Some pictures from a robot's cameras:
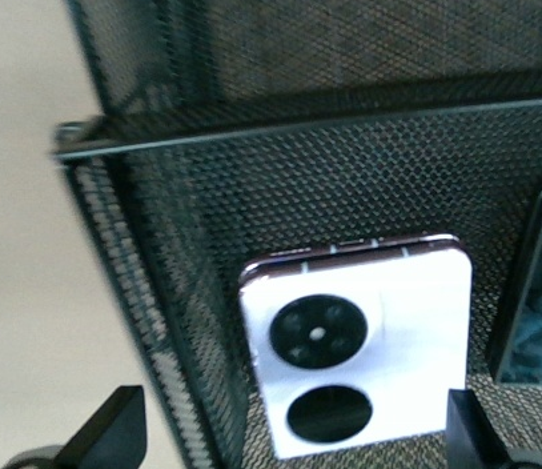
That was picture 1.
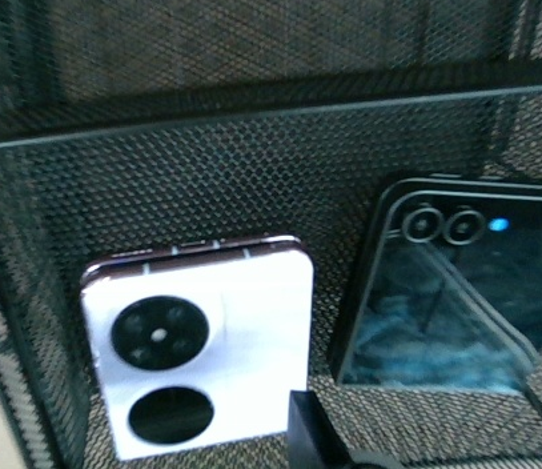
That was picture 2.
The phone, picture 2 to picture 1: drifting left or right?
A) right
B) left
A
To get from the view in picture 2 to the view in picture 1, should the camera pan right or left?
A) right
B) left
B
